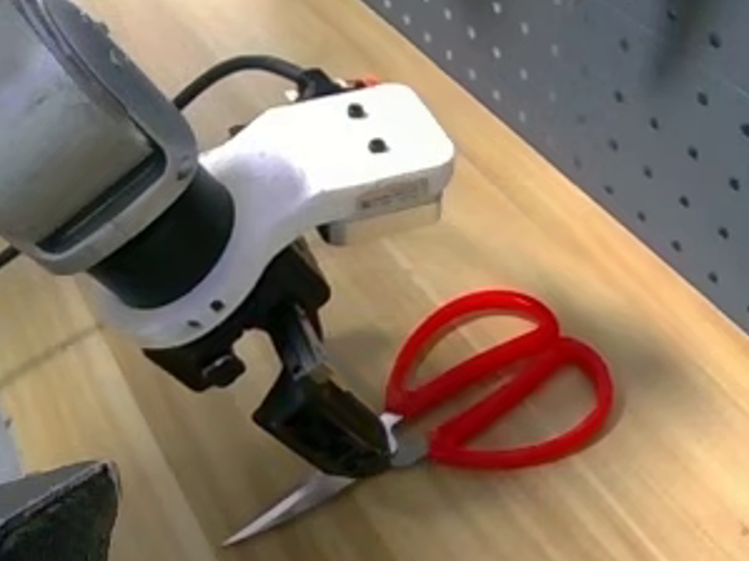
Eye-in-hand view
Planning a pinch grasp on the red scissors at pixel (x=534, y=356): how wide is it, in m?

0.090

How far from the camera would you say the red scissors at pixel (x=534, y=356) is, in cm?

41.6

